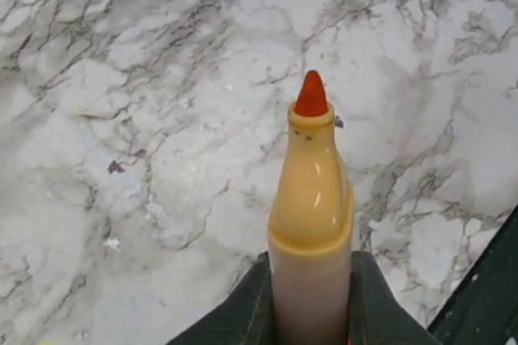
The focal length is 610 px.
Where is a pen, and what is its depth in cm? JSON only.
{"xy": [312, 216], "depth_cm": 9.7}
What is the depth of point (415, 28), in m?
0.488
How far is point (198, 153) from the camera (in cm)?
37.9
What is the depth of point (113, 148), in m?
0.358
